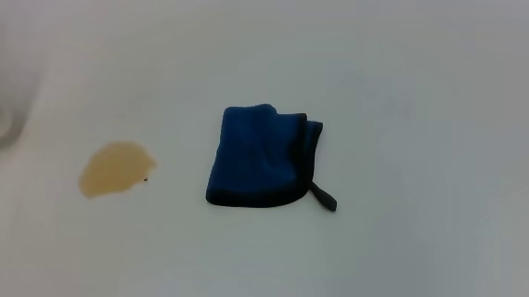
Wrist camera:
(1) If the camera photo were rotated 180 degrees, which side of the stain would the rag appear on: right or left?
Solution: left
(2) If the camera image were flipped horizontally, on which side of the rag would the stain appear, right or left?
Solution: right
